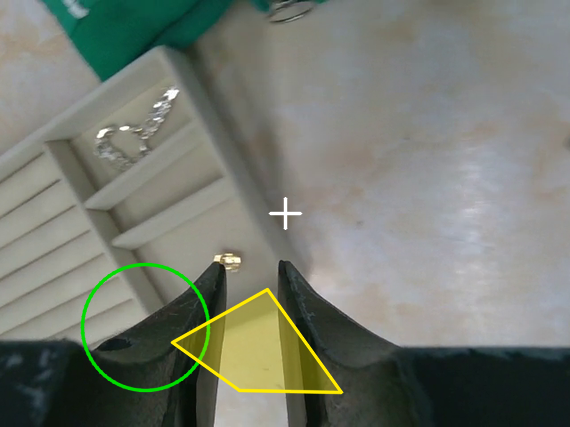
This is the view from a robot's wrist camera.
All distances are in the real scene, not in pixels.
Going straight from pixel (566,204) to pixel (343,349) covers 162 millimetres.
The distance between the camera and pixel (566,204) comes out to 180 millimetres.
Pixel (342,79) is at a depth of 180 millimetres.
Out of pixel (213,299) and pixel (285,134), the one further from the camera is pixel (285,134).
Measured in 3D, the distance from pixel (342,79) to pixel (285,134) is 37 millimetres.
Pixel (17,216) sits 205 millimetres from the camera.
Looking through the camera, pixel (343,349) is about 72 millimetres away.
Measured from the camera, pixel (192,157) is 198 millimetres away.
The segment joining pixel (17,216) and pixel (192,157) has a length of 107 millimetres.
